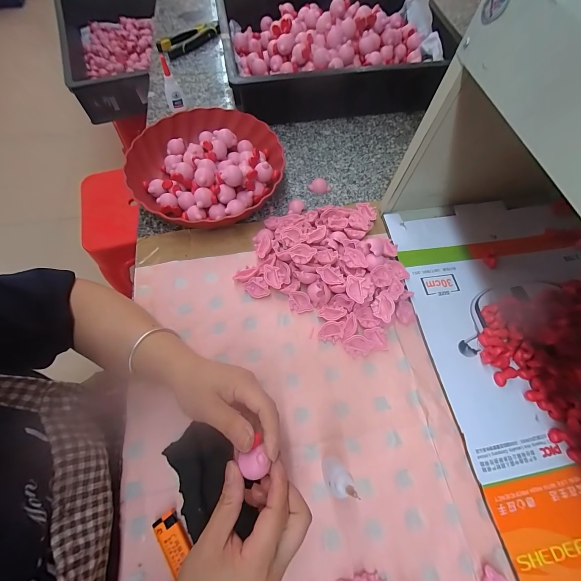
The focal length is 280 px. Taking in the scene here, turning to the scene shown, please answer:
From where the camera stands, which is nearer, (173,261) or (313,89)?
(173,261)

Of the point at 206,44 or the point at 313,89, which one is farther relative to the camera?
the point at 206,44

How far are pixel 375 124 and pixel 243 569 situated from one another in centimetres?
65.7

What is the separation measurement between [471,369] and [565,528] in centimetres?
16.4

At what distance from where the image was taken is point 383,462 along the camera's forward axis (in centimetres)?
31.1

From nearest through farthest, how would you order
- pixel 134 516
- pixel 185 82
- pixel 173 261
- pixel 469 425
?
pixel 134 516 → pixel 469 425 → pixel 173 261 → pixel 185 82

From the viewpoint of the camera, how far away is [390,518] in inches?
11.44

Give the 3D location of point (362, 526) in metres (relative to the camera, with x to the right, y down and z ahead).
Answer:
(0.075, 0.245, 0.287)

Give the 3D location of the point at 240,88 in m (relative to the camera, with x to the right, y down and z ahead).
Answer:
(-0.082, -0.332, 0.454)

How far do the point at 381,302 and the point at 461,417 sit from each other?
0.518 feet

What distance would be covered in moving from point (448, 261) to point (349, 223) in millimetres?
154

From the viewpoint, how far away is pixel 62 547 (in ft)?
0.693

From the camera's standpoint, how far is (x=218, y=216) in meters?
0.403

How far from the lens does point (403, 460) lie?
31.1 cm

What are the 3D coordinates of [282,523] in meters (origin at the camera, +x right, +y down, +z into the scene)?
(-0.006, 0.181, 0.215)

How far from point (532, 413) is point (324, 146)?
0.505m

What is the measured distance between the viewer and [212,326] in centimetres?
36.0

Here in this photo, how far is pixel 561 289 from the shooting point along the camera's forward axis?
1.268 feet

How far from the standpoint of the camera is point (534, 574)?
26.0cm

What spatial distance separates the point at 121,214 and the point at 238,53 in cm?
47.7

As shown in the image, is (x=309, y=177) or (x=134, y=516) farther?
(x=309, y=177)

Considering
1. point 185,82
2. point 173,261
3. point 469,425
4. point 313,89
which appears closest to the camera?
point 469,425

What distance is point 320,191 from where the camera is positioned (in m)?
0.469
